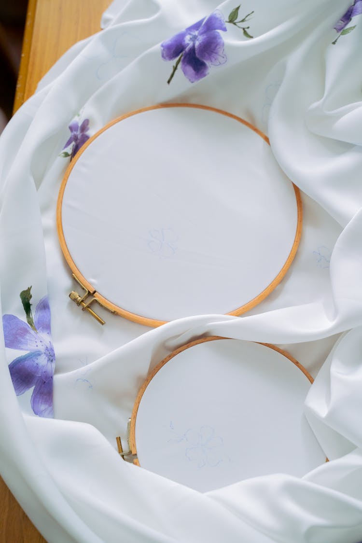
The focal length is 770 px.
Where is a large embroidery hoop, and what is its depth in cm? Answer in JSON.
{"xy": [170, 253], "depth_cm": 69.4}
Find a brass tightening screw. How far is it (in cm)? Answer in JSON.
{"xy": [84, 305], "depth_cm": 68.0}
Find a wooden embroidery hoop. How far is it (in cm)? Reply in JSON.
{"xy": [119, 309], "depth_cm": 67.9}
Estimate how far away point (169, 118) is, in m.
0.738
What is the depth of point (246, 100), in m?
0.760
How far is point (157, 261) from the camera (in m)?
0.692
